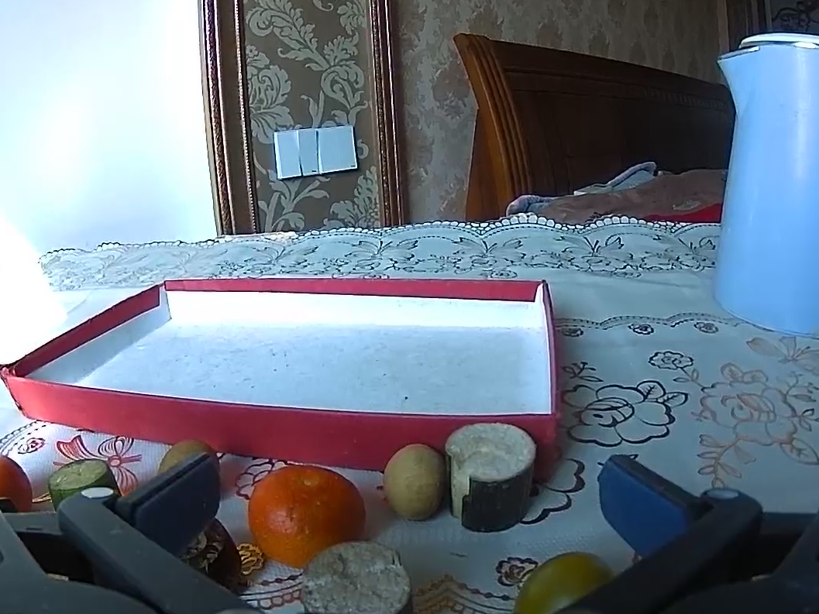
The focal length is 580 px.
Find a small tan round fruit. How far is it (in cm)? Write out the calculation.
Location: (415, 475)
Endpoints: (410, 518), (418, 444)
Span in pixels = √((418 - 410)² + (518 - 444)²) = 74 px
True span ≈ 3.0 cm
Depth = focal length × true span / span in pixels = 580 × 3.0 / 74 = 23.5 cm
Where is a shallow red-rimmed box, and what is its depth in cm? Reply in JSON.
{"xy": [303, 370], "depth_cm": 35.9}
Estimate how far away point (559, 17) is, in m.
1.496
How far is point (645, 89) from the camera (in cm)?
174.1
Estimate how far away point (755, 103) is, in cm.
36.5
